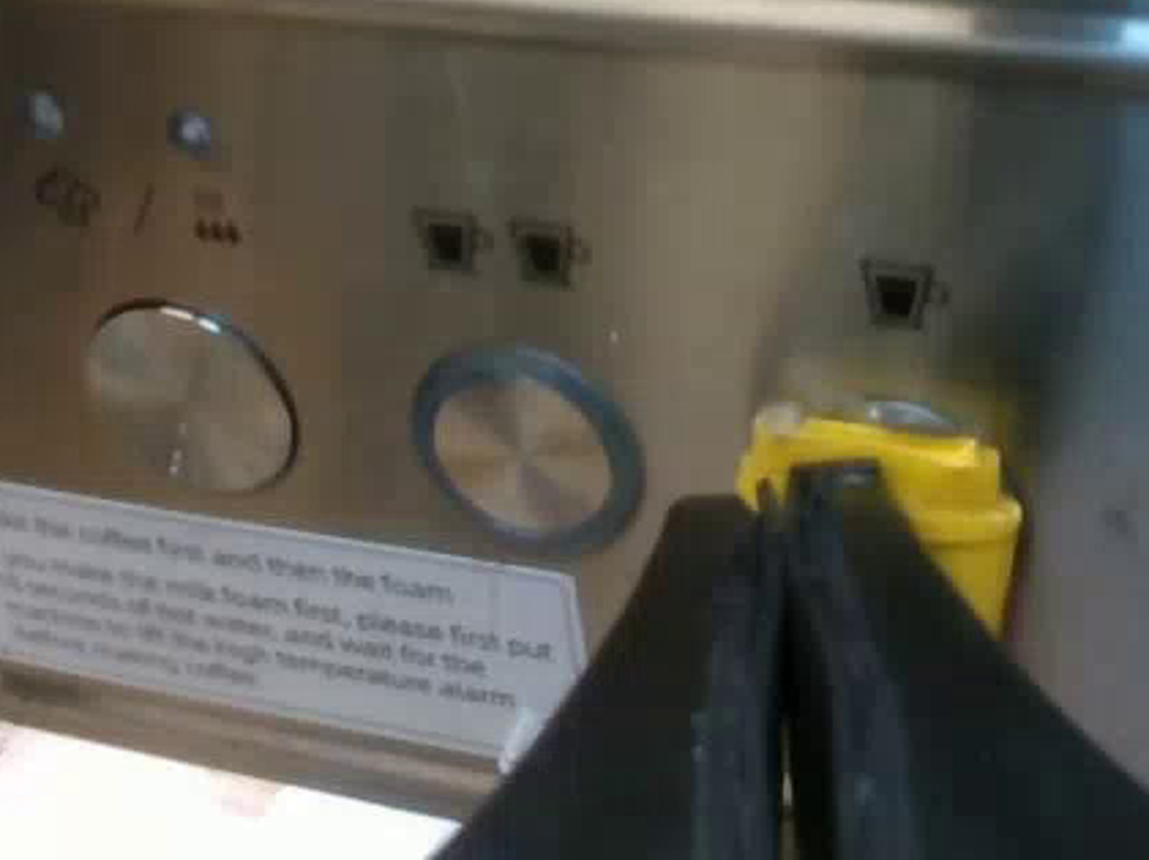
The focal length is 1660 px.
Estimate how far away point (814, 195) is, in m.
0.12
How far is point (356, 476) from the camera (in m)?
0.14
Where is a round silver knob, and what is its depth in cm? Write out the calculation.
Position in the image: (178, 380)
Edge pixels: (109, 316), (277, 475)
Size in the image = √((277 − 109)² + (475 − 316)²) = 231 px
True size ≈ 2.0 cm
Distance from the camera = focal length × true size ÷ size in the image = 1660 × 2.0 ÷ 231 = 14.4 cm
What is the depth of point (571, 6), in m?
0.11
